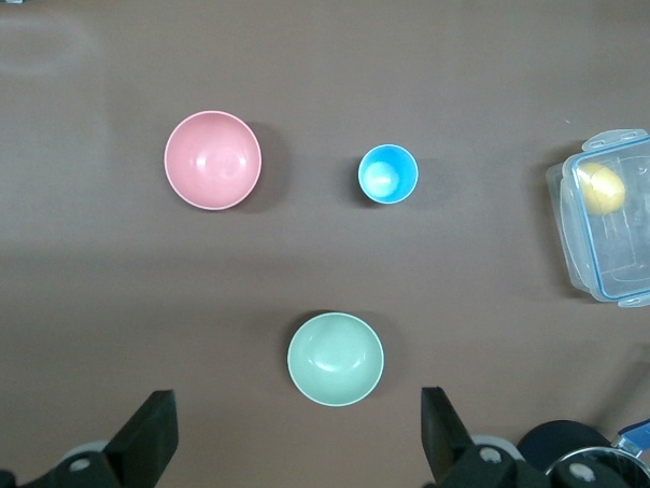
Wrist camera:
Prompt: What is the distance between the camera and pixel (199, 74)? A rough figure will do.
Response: Roughly 61 cm from the viewpoint.

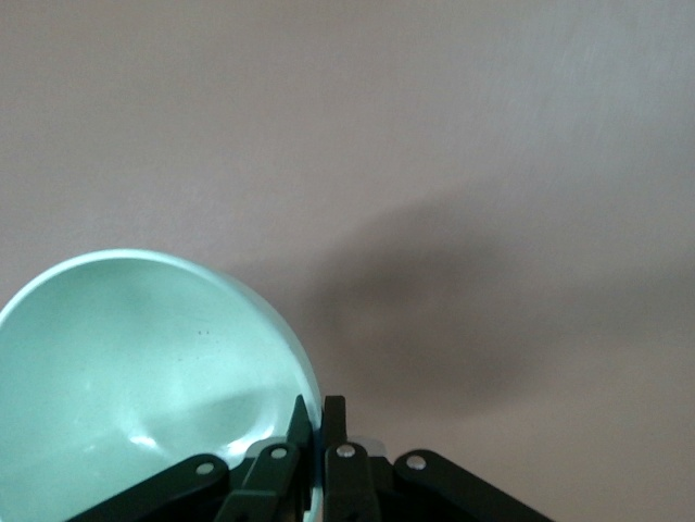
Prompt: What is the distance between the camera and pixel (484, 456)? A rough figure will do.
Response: Roughly 27 cm from the viewpoint.

